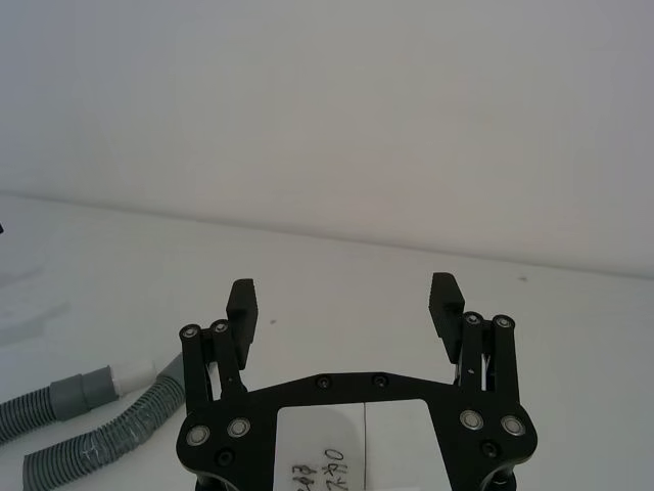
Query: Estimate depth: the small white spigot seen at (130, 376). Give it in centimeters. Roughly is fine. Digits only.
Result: 28
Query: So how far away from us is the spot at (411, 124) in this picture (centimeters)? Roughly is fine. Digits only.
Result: 42
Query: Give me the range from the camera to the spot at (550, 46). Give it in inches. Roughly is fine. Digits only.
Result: 14
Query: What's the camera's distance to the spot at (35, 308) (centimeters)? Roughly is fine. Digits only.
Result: 36
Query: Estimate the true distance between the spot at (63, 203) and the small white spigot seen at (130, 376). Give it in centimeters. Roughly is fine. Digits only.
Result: 36
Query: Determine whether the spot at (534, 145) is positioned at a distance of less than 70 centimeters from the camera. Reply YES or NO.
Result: YES
